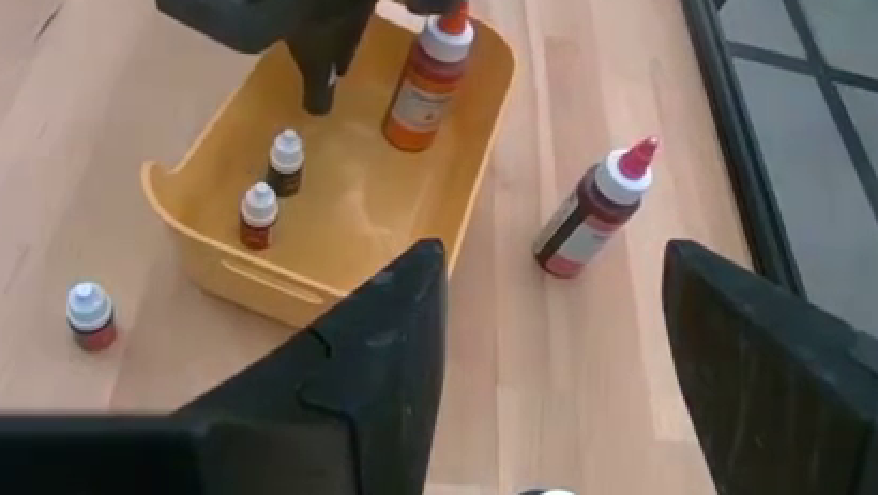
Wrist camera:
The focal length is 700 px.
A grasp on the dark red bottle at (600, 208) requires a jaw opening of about 3 centimetres.
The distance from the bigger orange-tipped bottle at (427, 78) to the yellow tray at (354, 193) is 8 centimetres.
